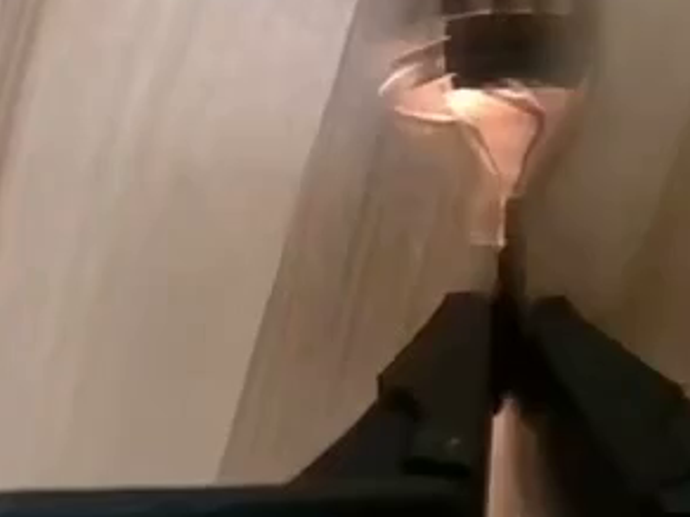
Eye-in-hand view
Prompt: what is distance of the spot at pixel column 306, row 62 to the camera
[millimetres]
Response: 103 millimetres

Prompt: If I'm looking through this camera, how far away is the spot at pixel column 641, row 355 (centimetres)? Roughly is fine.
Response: 10 centimetres

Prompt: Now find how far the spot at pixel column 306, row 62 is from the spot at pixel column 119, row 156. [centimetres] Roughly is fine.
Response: 3 centimetres

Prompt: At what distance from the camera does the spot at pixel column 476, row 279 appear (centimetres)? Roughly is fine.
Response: 11 centimetres

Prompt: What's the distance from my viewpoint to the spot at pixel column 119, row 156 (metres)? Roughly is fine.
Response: 0.11 metres

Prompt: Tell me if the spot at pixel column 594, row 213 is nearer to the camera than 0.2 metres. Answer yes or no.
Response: Yes

